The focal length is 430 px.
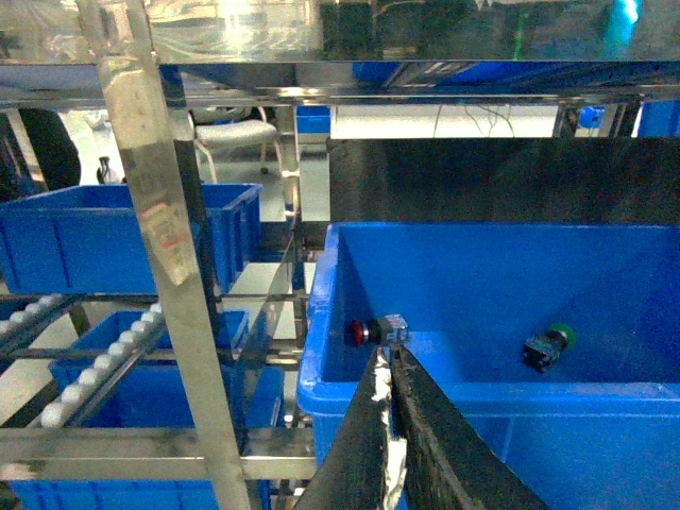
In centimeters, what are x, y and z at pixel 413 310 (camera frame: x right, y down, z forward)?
(9.0, 6.7, 61.0)

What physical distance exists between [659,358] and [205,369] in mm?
561

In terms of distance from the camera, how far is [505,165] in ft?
1.801

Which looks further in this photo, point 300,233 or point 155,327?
point 300,233

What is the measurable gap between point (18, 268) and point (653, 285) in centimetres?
104.6

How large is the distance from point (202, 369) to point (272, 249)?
70.6 centimetres

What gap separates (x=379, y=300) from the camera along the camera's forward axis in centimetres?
60.3

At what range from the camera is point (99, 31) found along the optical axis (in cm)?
23.4

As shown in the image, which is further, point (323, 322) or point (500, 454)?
point (323, 322)

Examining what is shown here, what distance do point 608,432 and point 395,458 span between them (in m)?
0.269

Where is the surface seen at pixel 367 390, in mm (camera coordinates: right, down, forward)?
(3, 24, 81)

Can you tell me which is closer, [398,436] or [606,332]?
[398,436]

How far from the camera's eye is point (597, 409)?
25.9cm

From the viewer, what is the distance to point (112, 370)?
57.7 centimetres

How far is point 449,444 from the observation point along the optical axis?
0.069 m

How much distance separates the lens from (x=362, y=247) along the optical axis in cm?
57.2

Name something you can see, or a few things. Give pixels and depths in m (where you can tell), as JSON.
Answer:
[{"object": "red button", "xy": [374, 330], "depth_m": 0.582}, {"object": "green button", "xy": [549, 344], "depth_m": 0.538}, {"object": "slanted steel post", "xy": [160, 235]}]

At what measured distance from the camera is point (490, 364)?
55.3 cm
